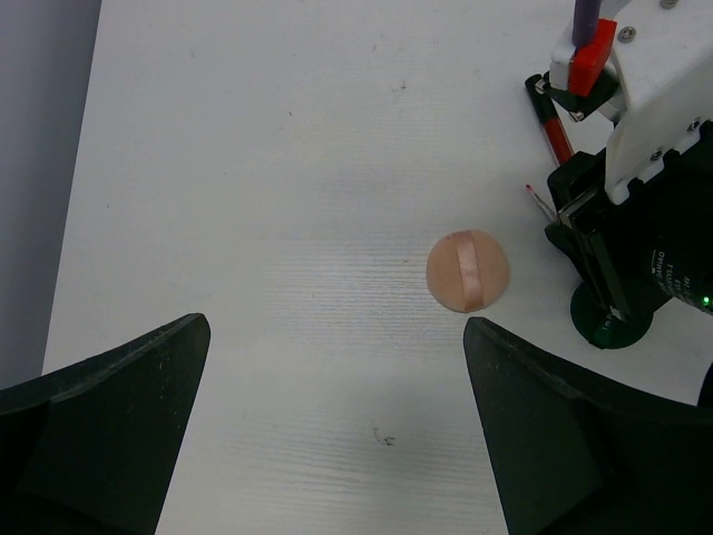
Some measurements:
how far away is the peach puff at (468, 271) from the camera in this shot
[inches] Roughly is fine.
About 12 in
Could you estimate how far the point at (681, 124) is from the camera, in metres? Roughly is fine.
About 0.17 m
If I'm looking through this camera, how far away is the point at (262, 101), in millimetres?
About 365 mm
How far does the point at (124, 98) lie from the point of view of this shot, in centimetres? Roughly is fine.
About 38 cm
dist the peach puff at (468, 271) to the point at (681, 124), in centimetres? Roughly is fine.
About 15 cm
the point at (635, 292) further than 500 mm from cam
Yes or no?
No
